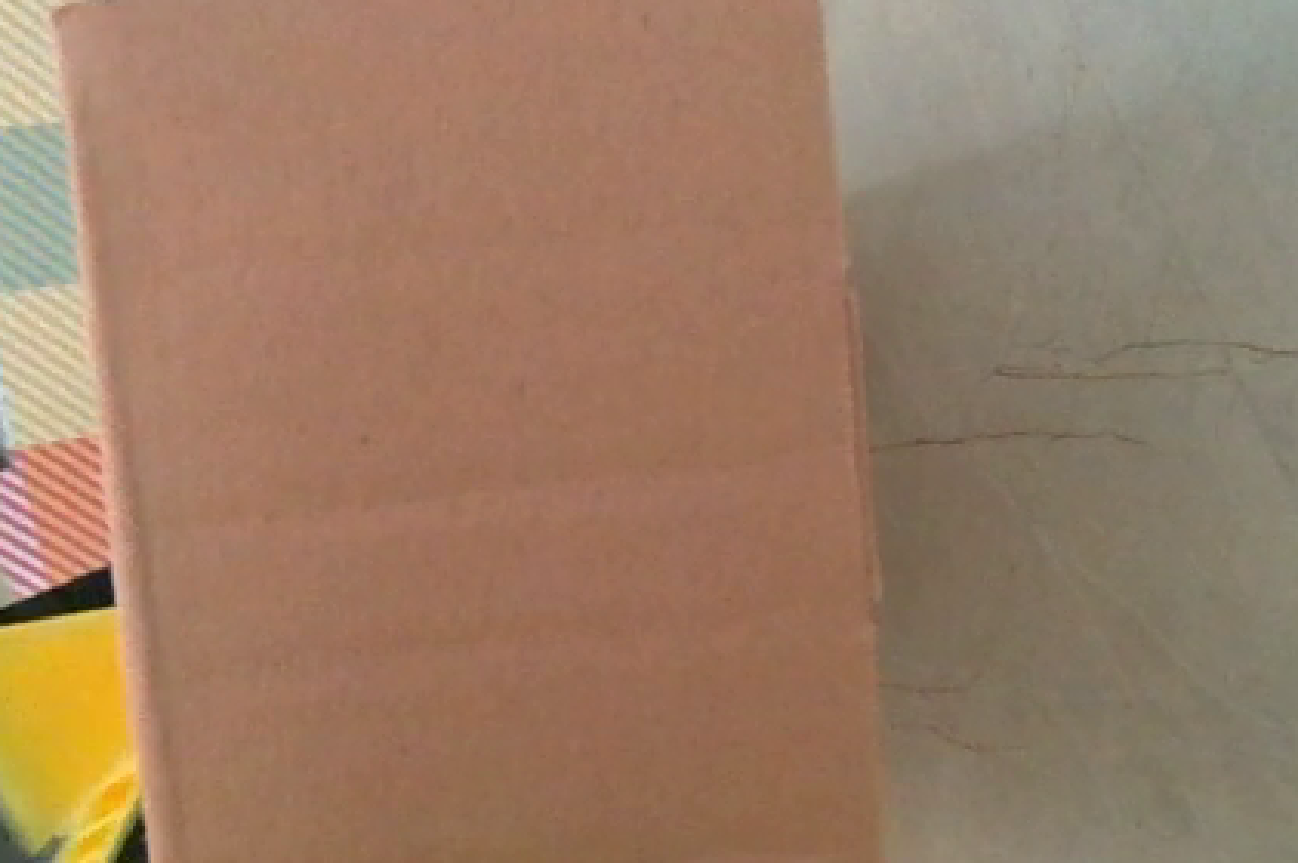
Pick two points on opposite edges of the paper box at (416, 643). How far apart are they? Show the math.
Physical size ≈ 4.0 cm
Opposite edges: (132, 674), (871, 596)
Size in the image = √((871 − 132)² + (674 − 596)²) = 743 px
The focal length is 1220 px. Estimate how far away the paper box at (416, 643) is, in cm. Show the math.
Depth = focal length × physical size ÷ size in the image = 1220 × 4.0 ÷ 743 = 6.6 cm
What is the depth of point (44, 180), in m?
0.678
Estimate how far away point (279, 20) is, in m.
0.064
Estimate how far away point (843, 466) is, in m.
0.066
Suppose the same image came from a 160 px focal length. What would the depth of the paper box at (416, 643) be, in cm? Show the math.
Depth = focal length × physical size ÷ size in the image = 160 × 4.0 ÷ 743 = 0.9 cm
